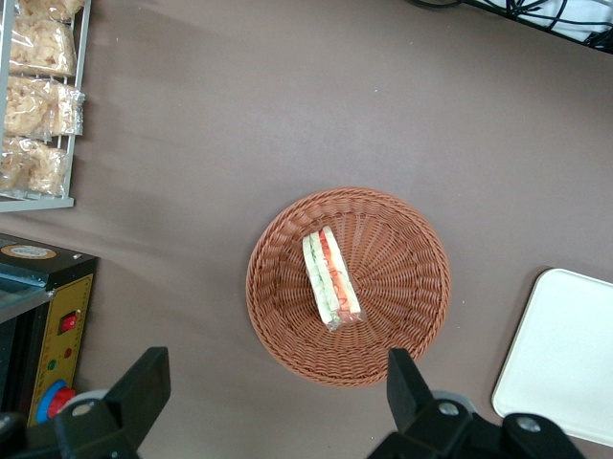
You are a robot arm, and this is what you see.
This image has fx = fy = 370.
Measured across, the basket at [402, 316] comes to 29 centimetres.
